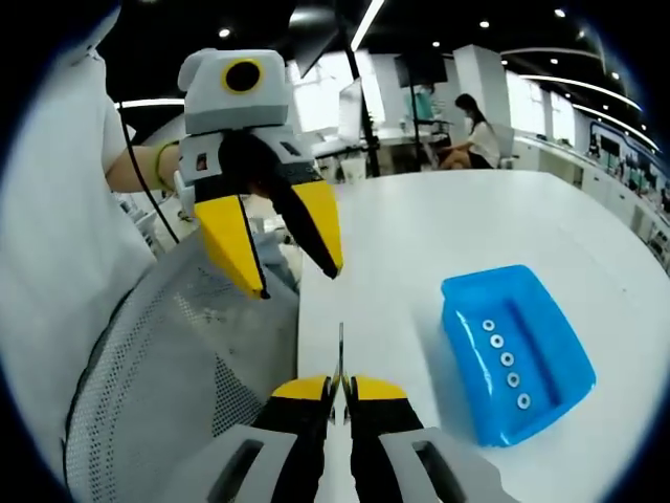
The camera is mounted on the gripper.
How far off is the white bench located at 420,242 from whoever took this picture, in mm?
349
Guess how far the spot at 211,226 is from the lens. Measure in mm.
79
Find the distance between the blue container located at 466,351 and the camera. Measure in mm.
157
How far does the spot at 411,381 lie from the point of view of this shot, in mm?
179
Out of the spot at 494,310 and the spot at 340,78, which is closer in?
spot at 494,310
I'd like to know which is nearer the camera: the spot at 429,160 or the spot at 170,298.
spot at 170,298
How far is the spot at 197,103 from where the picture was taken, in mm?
91
